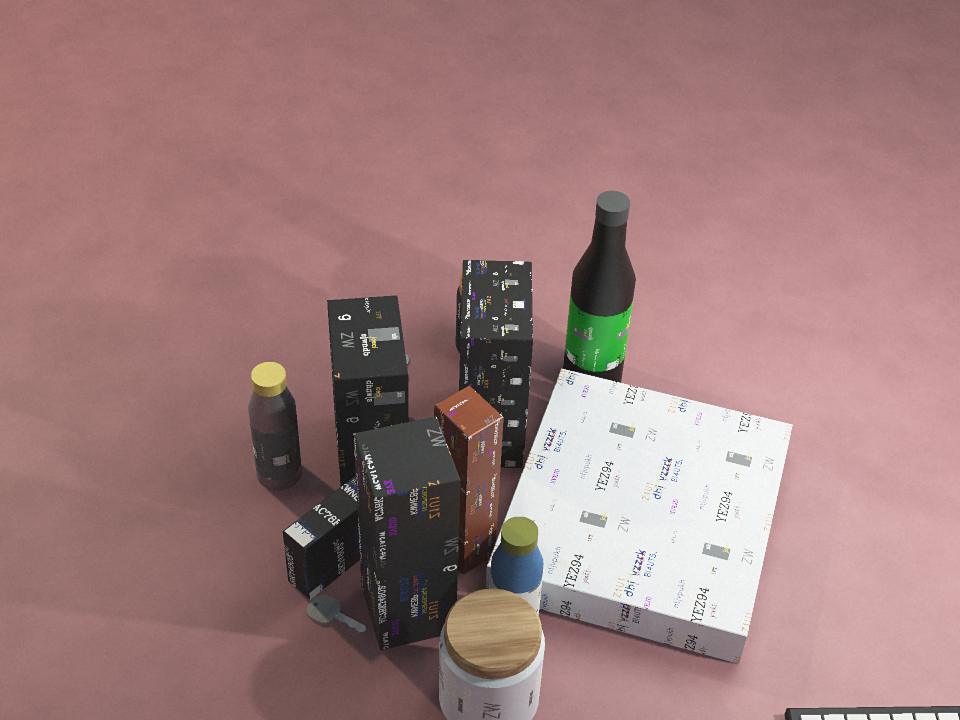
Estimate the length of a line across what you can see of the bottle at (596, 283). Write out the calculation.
Actual size ≈ 5.8 cm
Endpoints: (572, 280), (634, 289)
Size in pixels = √((634 - 572)² + (289 - 280)²) = 63 px
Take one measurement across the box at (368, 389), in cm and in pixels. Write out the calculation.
Actual size ≈ 6.5 cm
Endpoints: (333, 392), (407, 387)
Size in pixels = √((407 - 333)² + (392 - 387)²) = 74 px
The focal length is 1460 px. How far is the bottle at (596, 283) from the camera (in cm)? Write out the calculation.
Depth = focal length · actual size / size in pixels = 1460 · 5.8 / 63 = 134.4 cm
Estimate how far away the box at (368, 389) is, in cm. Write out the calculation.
Depth = focal length · actual size / size in pixels = 1460 · 6.5 / 74 = 128.2 cm
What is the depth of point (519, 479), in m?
1.384
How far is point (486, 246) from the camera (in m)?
1.611
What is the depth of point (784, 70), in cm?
186.0
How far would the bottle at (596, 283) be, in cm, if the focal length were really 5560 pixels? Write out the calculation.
Depth = focal length · actual size / size in pixels = 5560 · 5.8 / 63 = 511.9 cm
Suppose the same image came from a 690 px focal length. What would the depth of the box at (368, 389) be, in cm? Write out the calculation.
Depth = focal length · actual size / size in pixels = 690 · 6.5 / 74 = 60.6 cm
